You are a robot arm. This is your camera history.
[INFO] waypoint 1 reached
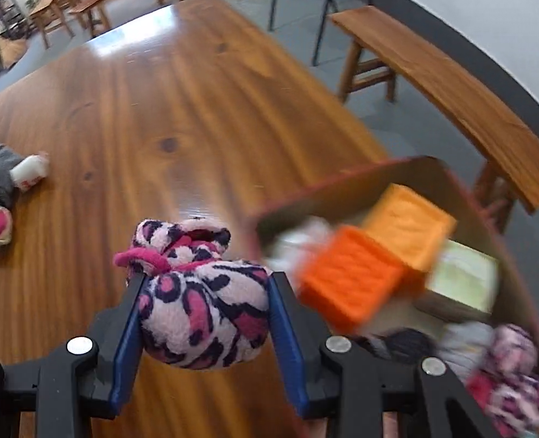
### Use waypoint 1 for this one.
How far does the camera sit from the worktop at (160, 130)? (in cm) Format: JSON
{"result_cm": 40}

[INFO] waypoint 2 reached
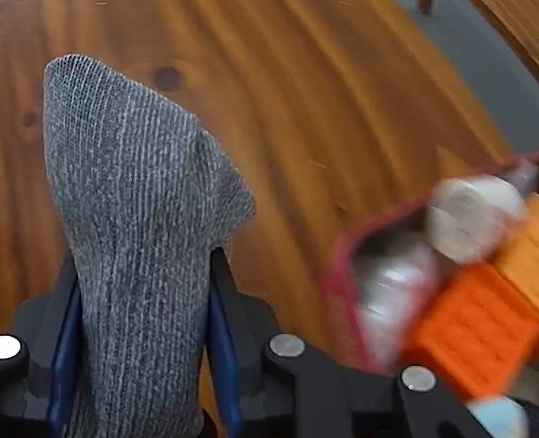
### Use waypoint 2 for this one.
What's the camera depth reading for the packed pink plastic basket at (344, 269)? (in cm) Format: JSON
{"result_cm": 20}

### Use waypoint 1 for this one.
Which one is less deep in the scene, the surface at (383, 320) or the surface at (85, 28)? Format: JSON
{"result": "surface at (383, 320)"}

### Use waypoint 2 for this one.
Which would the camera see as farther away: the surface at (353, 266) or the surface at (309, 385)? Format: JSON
{"result": "surface at (353, 266)"}

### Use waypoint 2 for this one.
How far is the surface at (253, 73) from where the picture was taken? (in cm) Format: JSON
{"result_cm": 31}

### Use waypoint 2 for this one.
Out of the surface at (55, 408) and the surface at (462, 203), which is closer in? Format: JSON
{"result": "surface at (55, 408)"}

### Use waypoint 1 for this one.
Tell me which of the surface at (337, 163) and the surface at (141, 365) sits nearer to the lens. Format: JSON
{"result": "surface at (141, 365)"}

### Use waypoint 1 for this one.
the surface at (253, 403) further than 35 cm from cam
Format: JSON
{"result": false}

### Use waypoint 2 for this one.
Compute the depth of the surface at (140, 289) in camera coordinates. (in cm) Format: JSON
{"result_cm": 8}

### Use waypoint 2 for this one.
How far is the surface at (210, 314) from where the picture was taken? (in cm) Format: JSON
{"result_cm": 9}

